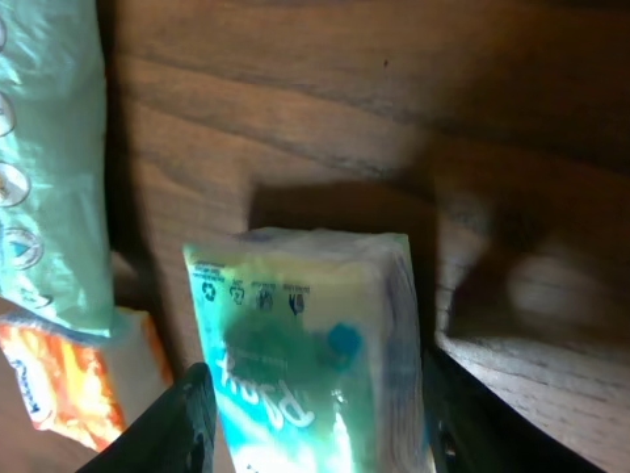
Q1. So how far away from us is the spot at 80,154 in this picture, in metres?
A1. 0.120

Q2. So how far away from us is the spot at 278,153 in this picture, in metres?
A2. 0.110

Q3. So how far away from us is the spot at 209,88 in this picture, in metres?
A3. 0.114

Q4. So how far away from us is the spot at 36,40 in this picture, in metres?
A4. 0.103

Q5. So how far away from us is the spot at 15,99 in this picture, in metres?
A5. 0.104

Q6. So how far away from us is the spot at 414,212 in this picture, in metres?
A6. 0.099

